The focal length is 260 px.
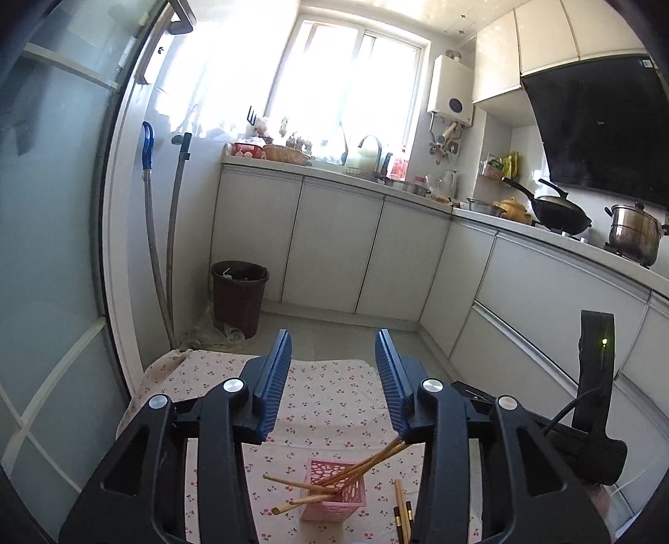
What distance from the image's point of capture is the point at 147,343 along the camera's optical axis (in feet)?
2.00

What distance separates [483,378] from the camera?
86.0 cm

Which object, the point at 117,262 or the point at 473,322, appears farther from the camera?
the point at 473,322

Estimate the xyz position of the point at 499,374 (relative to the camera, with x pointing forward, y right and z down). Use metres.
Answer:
(0.785, 0.626, 0.384)

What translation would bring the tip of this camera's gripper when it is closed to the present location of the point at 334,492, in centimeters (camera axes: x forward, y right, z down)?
(14.3, -0.1, 28.2)

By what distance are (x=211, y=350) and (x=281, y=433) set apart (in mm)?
640

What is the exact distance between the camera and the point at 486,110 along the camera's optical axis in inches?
51.67

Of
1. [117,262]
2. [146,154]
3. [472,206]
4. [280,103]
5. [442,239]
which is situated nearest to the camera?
[117,262]

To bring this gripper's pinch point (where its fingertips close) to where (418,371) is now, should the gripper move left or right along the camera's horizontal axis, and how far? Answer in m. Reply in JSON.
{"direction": "right", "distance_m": 0.033}

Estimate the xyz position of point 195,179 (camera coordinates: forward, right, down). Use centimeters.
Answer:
(83.5, -53.2, -35.9)

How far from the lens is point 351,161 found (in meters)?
1.58

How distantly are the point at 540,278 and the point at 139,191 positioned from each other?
121.0cm

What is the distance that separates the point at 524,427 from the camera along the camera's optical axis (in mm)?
55

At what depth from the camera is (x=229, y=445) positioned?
5.4 centimetres

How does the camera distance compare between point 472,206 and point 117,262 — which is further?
point 472,206

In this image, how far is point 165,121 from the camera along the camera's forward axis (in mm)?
487

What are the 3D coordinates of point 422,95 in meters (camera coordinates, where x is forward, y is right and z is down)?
(1.549, 0.670, -1.359)

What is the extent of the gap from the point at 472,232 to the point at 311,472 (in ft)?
3.87

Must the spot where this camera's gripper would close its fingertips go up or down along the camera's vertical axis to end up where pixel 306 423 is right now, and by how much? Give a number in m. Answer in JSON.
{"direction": "down", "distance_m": 0.265}

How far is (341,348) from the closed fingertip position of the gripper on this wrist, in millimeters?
1153

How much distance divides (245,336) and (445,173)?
1712 millimetres

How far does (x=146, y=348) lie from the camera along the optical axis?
60.2 cm

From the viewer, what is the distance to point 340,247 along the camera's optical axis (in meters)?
1.28

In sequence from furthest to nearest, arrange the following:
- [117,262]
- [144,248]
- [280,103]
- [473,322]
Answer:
1. [280,103]
2. [473,322]
3. [144,248]
4. [117,262]

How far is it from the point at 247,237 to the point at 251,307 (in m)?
0.36

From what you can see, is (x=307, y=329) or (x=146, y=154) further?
(x=307, y=329)

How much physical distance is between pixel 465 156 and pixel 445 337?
131.6 centimetres
